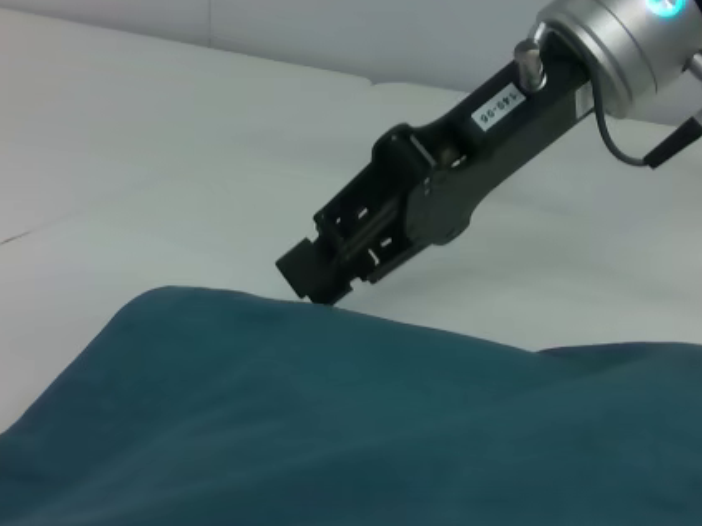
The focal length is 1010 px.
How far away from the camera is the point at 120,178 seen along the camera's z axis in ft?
2.072

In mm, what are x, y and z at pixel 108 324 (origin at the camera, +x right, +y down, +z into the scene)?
(-106, 27, 439)

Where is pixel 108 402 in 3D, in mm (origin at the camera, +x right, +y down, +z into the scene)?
(-92, 53, 383)

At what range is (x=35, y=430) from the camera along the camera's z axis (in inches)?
14.33

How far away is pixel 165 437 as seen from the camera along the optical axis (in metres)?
0.366

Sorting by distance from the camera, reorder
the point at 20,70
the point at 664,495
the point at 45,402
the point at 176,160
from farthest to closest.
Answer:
the point at 20,70
the point at 176,160
the point at 45,402
the point at 664,495

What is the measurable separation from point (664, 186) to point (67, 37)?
59.6 centimetres

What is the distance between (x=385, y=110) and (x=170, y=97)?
17.5cm

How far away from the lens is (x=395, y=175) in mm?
418

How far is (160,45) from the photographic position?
38.52 inches

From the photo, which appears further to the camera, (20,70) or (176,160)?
(20,70)

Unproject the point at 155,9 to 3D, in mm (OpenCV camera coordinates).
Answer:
(-198, -257, 1011)

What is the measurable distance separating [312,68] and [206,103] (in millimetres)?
165

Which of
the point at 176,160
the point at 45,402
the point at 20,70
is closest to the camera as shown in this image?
the point at 45,402

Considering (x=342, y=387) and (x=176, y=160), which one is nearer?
(x=342, y=387)

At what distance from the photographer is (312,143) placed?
724 millimetres

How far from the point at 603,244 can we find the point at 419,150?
203 mm

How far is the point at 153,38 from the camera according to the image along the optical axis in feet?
3.276

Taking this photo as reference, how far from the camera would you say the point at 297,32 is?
951mm

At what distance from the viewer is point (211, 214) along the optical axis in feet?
1.910

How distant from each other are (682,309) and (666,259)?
0.063 metres

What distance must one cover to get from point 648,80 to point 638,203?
237 mm

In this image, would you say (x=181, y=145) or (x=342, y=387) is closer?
(x=342, y=387)
